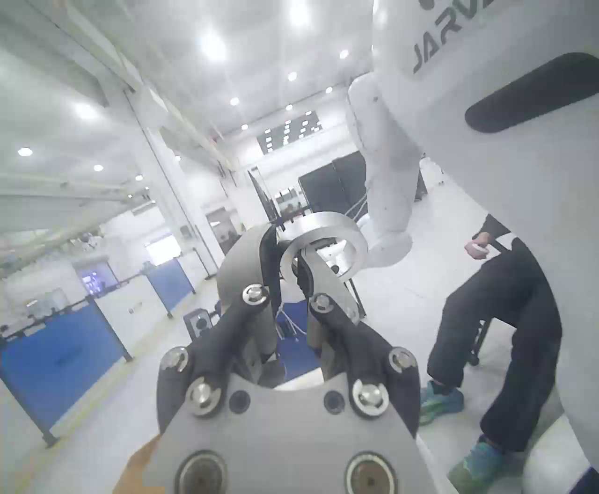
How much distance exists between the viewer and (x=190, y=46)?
390.1 centimetres

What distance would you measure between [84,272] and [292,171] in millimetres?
5603

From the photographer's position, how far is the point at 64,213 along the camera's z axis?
14.933 ft

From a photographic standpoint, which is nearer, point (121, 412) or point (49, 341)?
point (121, 412)

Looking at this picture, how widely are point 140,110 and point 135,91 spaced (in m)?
0.305

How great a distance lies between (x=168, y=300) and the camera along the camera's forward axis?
4578mm

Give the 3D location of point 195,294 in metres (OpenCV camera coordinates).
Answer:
(-2.284, 1.157, 5.417)

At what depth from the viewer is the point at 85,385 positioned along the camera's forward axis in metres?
2.474

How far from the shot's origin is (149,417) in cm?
185.2

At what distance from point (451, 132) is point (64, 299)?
6.333 metres

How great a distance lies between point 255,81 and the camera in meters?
5.308

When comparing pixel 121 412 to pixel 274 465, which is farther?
pixel 121 412

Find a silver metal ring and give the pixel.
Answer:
(327, 233)

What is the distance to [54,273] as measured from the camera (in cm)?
425.1

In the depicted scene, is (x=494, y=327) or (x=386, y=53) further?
(x=494, y=327)

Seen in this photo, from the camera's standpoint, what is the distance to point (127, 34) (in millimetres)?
3232

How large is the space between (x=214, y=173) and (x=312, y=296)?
7.857 m

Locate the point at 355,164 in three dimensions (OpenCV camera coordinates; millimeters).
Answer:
(1382, -1722, 4650)
